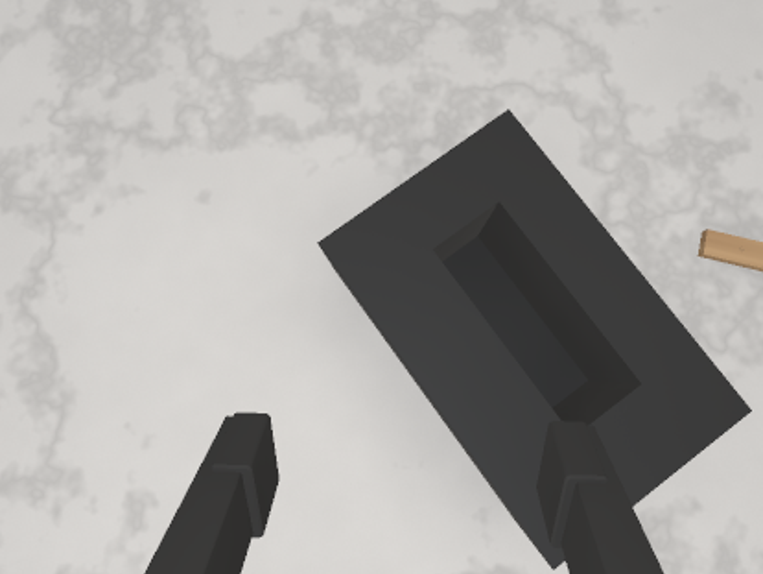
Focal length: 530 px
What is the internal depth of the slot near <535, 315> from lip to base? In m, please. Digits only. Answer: 0.04
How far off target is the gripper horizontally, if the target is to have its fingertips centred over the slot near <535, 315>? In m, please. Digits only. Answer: 0.05
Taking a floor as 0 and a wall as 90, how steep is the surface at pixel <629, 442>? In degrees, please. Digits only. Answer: 0
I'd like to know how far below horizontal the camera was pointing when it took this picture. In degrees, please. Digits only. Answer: 81
